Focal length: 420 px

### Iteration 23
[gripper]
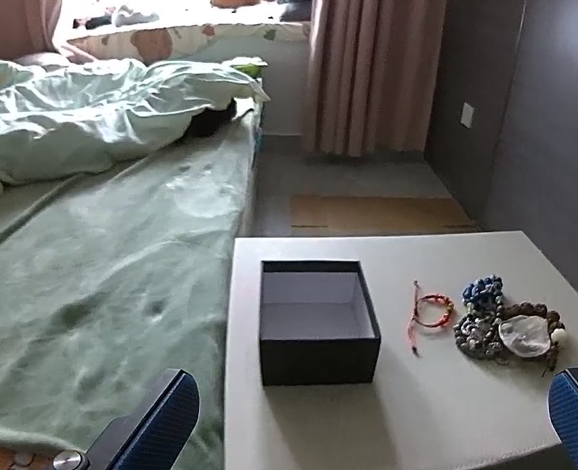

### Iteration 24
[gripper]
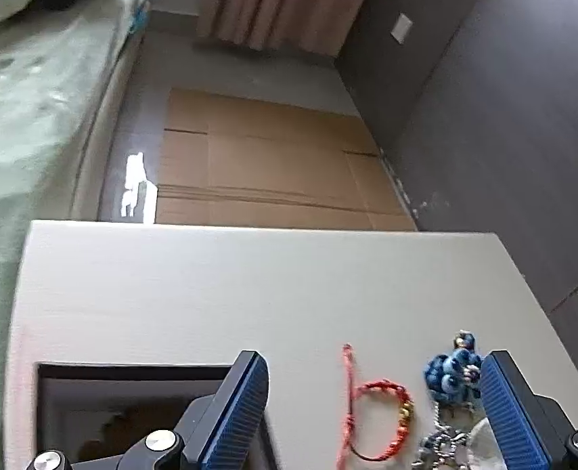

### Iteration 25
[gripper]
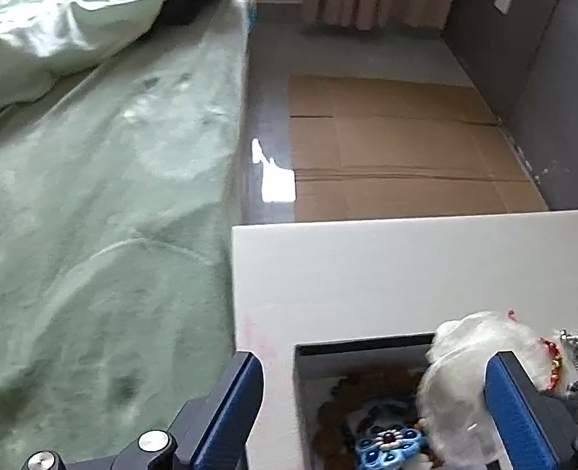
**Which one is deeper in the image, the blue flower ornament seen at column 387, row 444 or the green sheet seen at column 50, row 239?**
The green sheet.

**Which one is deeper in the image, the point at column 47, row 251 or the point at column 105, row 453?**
The point at column 47, row 251.

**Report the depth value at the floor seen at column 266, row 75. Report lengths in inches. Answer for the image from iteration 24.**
About 58.1 in.

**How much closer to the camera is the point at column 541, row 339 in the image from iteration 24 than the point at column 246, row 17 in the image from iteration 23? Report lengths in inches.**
59.6 in.

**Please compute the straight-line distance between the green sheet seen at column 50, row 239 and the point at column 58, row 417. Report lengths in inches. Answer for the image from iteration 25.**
About 6.4 in.

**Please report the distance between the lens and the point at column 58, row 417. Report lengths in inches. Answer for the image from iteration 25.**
About 9.6 in.

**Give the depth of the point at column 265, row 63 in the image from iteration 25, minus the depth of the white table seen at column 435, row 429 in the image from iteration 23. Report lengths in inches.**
41.9 in.

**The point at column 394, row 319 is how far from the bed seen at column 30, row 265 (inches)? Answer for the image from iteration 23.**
About 18.9 in.

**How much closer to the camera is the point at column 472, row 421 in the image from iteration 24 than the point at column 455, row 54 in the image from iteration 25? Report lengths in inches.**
48.0 in.

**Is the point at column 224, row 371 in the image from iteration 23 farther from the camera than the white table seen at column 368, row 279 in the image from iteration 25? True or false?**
True.

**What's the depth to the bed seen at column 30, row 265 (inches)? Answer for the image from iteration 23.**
About 19.5 in.

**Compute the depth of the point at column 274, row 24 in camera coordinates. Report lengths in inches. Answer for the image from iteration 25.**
About 61.9 in.

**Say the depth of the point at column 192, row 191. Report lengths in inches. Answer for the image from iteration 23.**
About 27.2 in.

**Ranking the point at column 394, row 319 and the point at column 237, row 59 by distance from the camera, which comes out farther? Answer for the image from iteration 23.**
The point at column 237, row 59.

